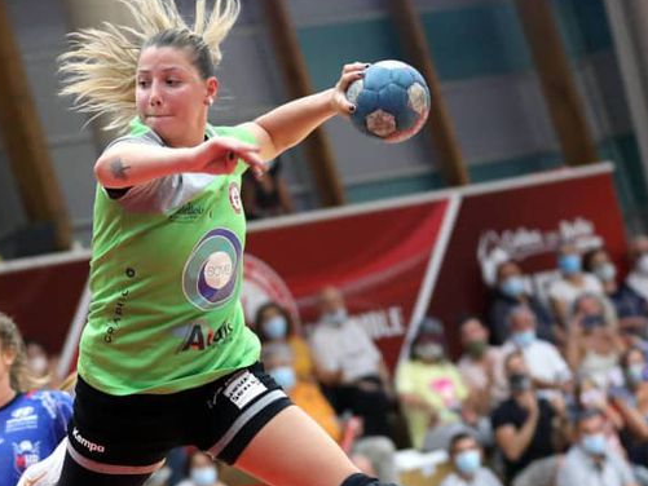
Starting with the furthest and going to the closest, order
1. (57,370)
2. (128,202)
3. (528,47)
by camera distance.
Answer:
(528,47) > (57,370) > (128,202)

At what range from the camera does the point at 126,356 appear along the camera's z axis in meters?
4.59

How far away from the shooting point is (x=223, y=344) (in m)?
4.63

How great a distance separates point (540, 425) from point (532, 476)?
0.38 m

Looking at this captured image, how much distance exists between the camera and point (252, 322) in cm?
1251

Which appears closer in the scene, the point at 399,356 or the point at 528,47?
the point at 399,356

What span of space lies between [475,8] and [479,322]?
632 centimetres

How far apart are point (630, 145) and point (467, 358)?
21.2 ft

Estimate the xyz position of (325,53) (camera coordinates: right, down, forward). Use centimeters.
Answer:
(1, -196, 1779)

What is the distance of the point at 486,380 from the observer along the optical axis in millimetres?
12793

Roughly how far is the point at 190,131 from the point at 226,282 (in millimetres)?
421

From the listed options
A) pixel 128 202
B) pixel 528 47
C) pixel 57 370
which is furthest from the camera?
pixel 528 47

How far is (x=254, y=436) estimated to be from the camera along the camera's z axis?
14.9ft

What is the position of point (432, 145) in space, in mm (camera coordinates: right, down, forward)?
(1151, -1035, 18239)

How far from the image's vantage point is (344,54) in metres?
18.0

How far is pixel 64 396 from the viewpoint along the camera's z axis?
5598 millimetres

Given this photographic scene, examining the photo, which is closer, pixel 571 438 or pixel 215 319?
pixel 215 319

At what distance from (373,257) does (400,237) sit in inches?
15.0

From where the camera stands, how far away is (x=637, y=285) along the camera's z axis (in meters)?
15.2

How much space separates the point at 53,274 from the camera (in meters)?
12.4

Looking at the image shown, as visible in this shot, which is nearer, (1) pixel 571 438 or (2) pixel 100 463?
(2) pixel 100 463

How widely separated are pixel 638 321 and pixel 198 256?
415 inches

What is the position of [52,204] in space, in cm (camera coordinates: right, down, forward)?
(-238, -34, 1493)
